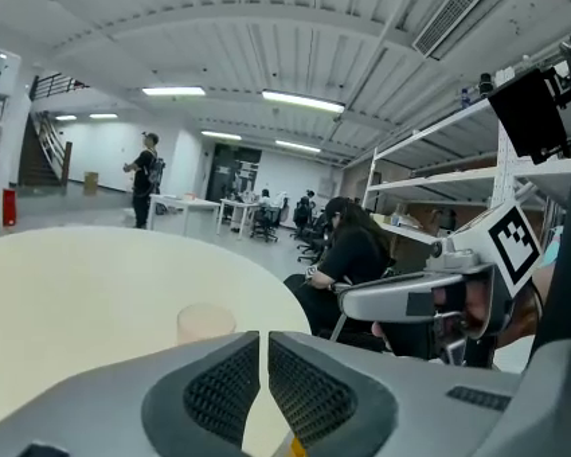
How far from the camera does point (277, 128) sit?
490.0 cm

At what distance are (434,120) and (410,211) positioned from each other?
140.0cm

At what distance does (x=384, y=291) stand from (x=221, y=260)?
2.251 feet

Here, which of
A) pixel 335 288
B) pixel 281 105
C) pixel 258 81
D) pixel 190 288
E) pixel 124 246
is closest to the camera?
pixel 190 288

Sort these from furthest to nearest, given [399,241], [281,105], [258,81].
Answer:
1. [281,105]
2. [258,81]
3. [399,241]

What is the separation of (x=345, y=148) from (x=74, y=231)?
17.027 feet

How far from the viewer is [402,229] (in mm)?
1578

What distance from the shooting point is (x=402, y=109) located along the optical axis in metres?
2.83

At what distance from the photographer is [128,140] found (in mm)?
4096

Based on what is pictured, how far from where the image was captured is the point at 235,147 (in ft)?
15.41

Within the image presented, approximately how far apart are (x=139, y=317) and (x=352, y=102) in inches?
152.55

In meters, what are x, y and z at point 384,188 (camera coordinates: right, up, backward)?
(1.129, 0.447, -2.202)

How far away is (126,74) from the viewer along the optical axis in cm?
262.3

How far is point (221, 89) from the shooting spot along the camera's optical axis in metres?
3.36

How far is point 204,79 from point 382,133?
355.1cm

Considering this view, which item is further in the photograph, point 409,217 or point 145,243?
point 409,217

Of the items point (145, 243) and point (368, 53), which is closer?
point (145, 243)

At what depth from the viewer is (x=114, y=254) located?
0.52m

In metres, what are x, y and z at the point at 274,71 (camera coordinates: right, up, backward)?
(-0.113, 2.364, -2.637)

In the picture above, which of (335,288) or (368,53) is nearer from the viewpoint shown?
(335,288)

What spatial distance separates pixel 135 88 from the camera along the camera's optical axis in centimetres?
319.6

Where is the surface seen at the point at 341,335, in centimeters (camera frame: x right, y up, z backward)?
(30.5, -55.9, -99.1)

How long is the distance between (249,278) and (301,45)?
9.007ft
